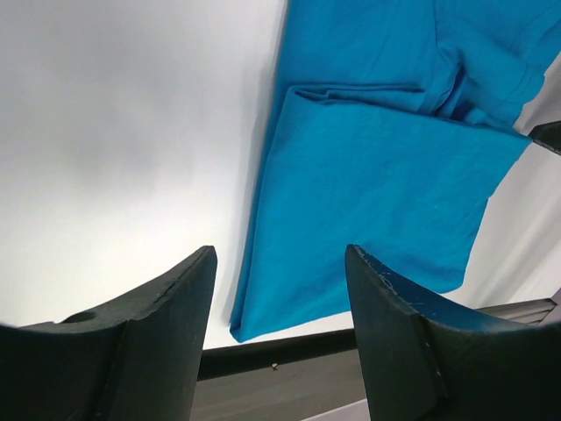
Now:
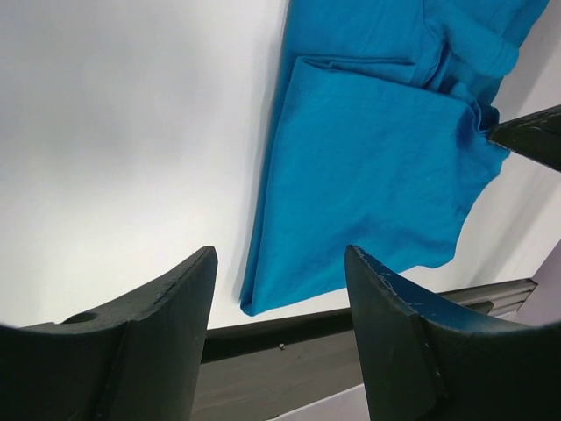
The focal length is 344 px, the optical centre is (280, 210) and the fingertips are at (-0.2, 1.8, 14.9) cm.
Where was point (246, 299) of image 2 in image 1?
[235, 324]
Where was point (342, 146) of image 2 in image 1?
[340, 176]
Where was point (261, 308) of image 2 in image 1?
[250, 335]
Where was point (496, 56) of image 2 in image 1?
[518, 82]
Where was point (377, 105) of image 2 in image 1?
[380, 134]
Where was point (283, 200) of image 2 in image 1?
[274, 230]
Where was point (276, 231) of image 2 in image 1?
[266, 261]
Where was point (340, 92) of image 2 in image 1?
[338, 123]
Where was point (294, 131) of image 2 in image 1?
[285, 162]
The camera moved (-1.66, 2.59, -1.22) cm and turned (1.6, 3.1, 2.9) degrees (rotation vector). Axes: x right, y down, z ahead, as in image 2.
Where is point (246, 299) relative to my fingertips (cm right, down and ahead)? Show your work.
Same point in image 1: (235, 324)
Lens distortion: small
With the camera's turn undone = (235, 324) rotated by (-1.6, -3.1, -2.9) degrees = (222, 338)
Parallax in y = 338 - 299 = 39 px
Pixels from centre = 338 - 210 = 128 px
Depth = (focal length * move down - pixels from centre * move ahead) / parallax = (344 * 2.59 - 128 * (-1.22)) / 39 = (890.96 - (-156.16)) / 39 = 1047.12 / 39 = 26.8 cm
Right of the camera = (x - centre x) * depth / focal length = (246 - 280) * 26.8 / 344 = -2.6 cm
Down from the camera = (y - centre y) * depth / focal length = (299 - 210) * 26.8 / 344 = 6.9 cm
Offset = (right, down, depth) - fingertips = (-2.6, 6.9, 26.8) - (-0.2, 1.8, 14.9) = (-2.4, 5.1, 11.9) cm
Between the fingers? no
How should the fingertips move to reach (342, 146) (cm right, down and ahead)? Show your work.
Same point in image 1: (340, 176)
Lens distortion: small
With the camera's turn undone = (340, 176) rotated by (-1.6, -3.1, -2.9) degrees = (319, 183)
Parallax in y = 183 - 146 = 37 px
Pixels from centre = 183 - 210 = -27 px
Depth = (focal length * move down - pixels from centre * move ahead) / parallax = (344 * 2.59 - (-27) * (-1.22)) / 37 = (890.96 - 32.94) / 37 = 858.02 / 37 = 23.2 cm
Right of the camera = (x - centre x) * depth / focal length = (342 - 280) * 23.2 / 344 = 4.2 cm
Down from the camera = (y - centre y) * depth / focal length = (146 - 210) * 23.2 / 344 = -4.3 cm
Offset = (right, down, depth) - fingertips = (4.2, -4.3, 23.2) - (-0.2, 1.8, 14.9) = (4.4, -6.1, 8.3) cm
Between the fingers? no
